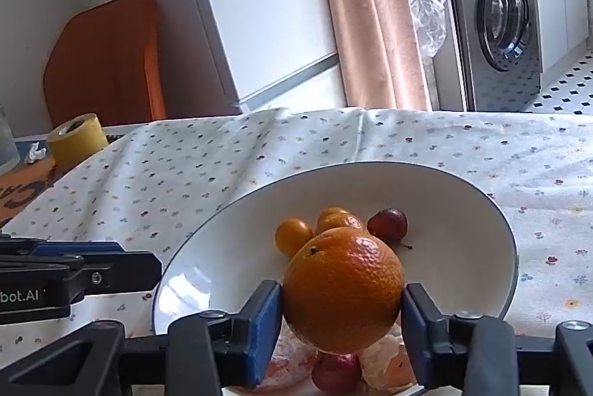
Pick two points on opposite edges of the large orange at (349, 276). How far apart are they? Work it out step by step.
Actual size ≈ 3.3 cm
Opposite edges: (314, 345), (371, 236)
Size in the image = √((371 - 314)² + (345 - 236)²) = 123 px
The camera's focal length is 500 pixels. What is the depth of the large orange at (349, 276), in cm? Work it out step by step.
Depth = focal length · actual size / size in the image = 500 · 3.3 / 123 = 13.4 cm
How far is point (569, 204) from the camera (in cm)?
32.0
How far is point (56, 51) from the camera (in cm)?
122.4
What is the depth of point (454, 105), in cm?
168.5
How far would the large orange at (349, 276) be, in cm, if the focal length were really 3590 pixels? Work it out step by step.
Depth = focal length · actual size / size in the image = 3590 · 3.3 / 123 = 96.3 cm
